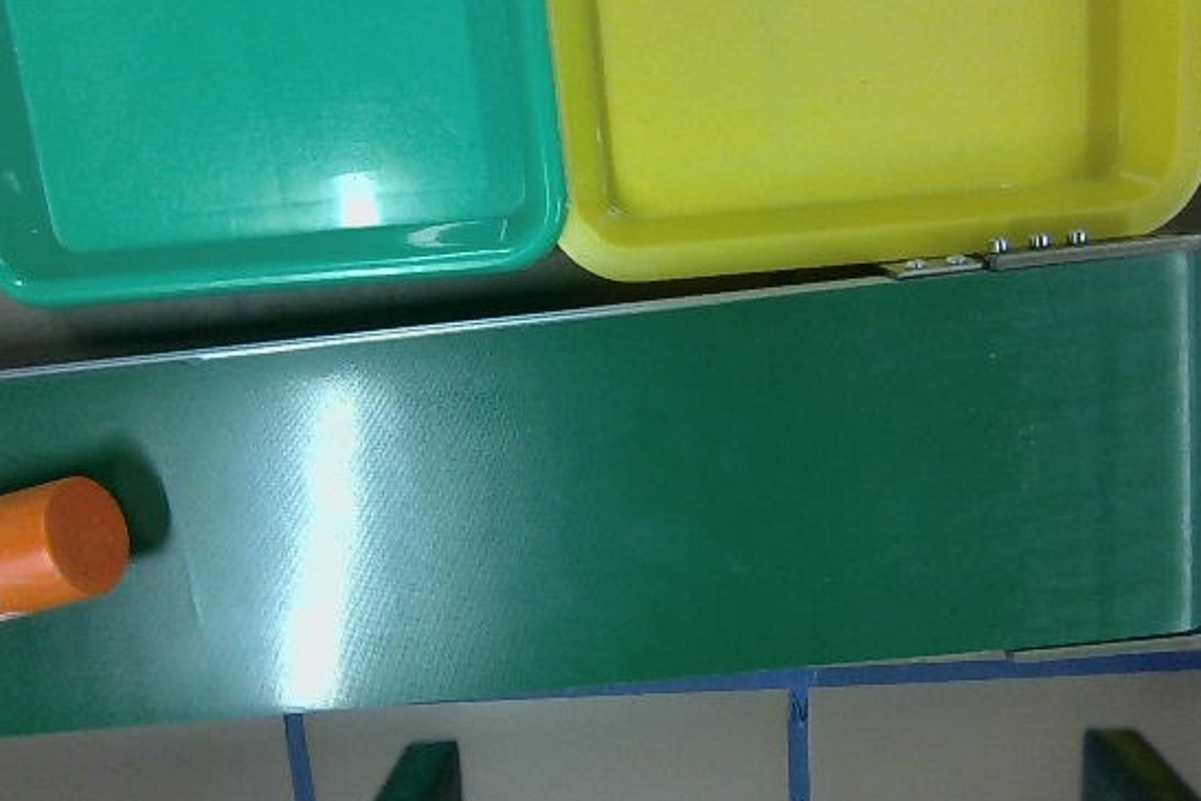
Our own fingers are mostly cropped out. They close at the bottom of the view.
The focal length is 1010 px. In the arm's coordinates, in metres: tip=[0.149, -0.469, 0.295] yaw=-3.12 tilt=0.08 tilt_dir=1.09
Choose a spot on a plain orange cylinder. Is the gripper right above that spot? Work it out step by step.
Plain orange cylinder: pixel (58, 534)
Where the gripper would land: (745, 445)
Gap right in the image: about -0.255 m
Gap up in the image: about -0.026 m
Image right, in the arm's axes = (cos(yaw), sin(yaw)) = (cos(-3.12), sin(-3.12)) = (-1.000, -0.022)
Image up, in the arm's axes = (-sin(yaw), cos(yaw)) = (0.022, -1.000)
Move = gap right * image right + gap up * image up = -0.255 * (-1.000, -0.022) + (-0.026) * (0.022, -1.000) = (0.254, 0.032) m
Target = tip + move = (0.149, -0.469) + (0.254, 0.032) = (0.403, -0.437) m
Length of the move = sqrt(0.254^2 + 0.032^2) = 0.256 m
Lined up (within 0.02 m)? 0.256 >= 0.02, so no
